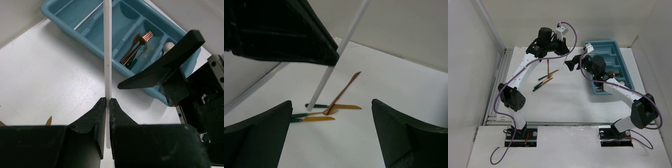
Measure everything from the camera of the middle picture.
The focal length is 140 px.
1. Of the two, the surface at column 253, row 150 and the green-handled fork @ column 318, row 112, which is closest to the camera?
surface at column 253, row 150
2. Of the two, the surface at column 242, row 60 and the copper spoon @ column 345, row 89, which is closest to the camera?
copper spoon @ column 345, row 89
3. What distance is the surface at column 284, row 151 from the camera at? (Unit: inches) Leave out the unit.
16.1
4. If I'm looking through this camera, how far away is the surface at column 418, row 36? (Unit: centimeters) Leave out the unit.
42.8
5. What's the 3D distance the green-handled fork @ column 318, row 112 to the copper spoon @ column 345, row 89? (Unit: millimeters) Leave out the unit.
122
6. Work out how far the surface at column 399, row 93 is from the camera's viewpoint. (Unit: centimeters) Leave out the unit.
43.7
